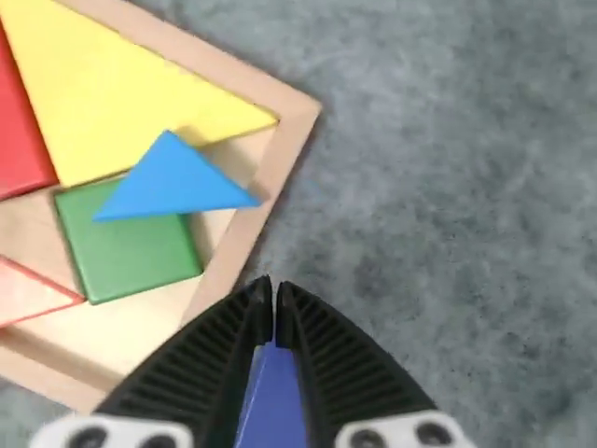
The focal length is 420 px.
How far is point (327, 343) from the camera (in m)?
0.102
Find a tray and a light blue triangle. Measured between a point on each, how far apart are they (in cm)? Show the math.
Tray: pixel (291, 122), depth: about 13.3 cm
Light blue triangle: pixel (173, 182), depth: about 12.3 cm
Difference across the image: about 4.0 cm
Depth difference = 13.3 - 12.3 = 1.0 cm
Distance = sqrt(difference across the image^2 + depth difference^2) = sqrt(4.0^2 + 1.0^2) = 4.1 cm
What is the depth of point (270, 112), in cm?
13.2
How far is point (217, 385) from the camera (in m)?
0.086
